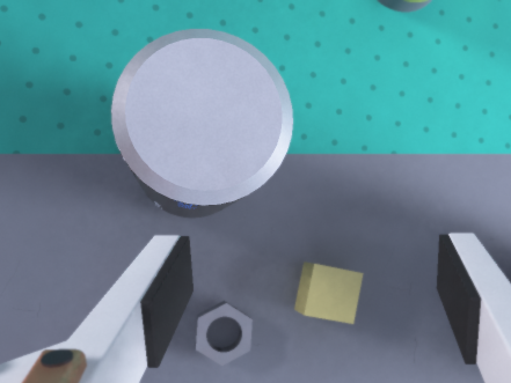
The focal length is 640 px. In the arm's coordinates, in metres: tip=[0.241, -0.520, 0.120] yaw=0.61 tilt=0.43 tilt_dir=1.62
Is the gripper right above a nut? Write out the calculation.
Nut: pixel (231, 350)
Going straight down, the gripper lands at: (242, 249)
Offset right in the picture ≈ -0.007 m
Offset up in the picture ≈ -0.048 m
Picture right, in the arm's axes = (cos(yaw), sin(yaw)) = (cos(0.61), sin(0.61)) = (0.820, 0.573)
Picture up, in the arm's axes = (-sin(yaw), cos(yaw)) = (-0.573, 0.820)
Move = offset right × picture right + offset up × picture up = -0.007 × (0.820, 0.573) + (-0.048) × (-0.573, 0.820) = (0.022, -0.043) m
New position = tip + move = (0.241, -0.520) + (0.022, -0.043) = (0.263, -0.563) m
Distance to move = √(0.022² + (-0.043)²) = 0.048 m
Lined up (within 0.02 m)? 0.048 ≥ 0.02, so no
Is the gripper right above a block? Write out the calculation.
Block: pixel (328, 293)
Going straight down, the gripper lands at: (242, 249)
Offset right in the picture ≈ 0.039 m
Offset up in the picture ≈ -0.021 m
Picture right, in the arm's axes = (cos(yaw), sin(yaw)) = (cos(0.61), sin(0.61)) = (0.820, 0.573)
Picture up, in the arm's axes = (-sin(yaw), cos(yaw)) = (-0.573, 0.820)
Move = offset right × picture right + offset up × picture up = 0.039 × (0.820, 0.573) + (-0.021) × (-0.573, 0.820) = (0.044, 0.005) m
New position = tip + move = (0.241, -0.520) + (0.044, 0.005) = (0.285, -0.515) m
Distance to move = √(0.044² + 0.005²) = 0.044 m
Lined up (within 0.02 m)? 0.044 ≥ 0.02, so no
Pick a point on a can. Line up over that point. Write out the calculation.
Can: pixel (201, 120)
Going straight down, the gripper lands at: (242, 249)
Offset right in the picture ≈ -0.026 m
Offset up in the picture ≈ 0.040 m
Picture right, in the arm's axes = (cos(yaw), sin(yaw)) = (cos(0.61), sin(0.61)) = (0.820, 0.573)
Picture up, in the arm's axes = (-sin(yaw), cos(yaw)) = (-0.573, 0.820)
Move = offset right × picture right + offset up × picture up = -0.026 × (0.820, 0.573) + 0.040 × (-0.573, 0.820) = (-0.044, 0.018) m
New position = tip + move = (0.241, -0.520) + (-0.044, 0.018) = (0.197, -0.502) m
Distance to move = √((-0.044)² + 0.018²) = 0.048 m
Lined up before moving (within 0.02 m)? 0.048 ≥ 0.02, so no
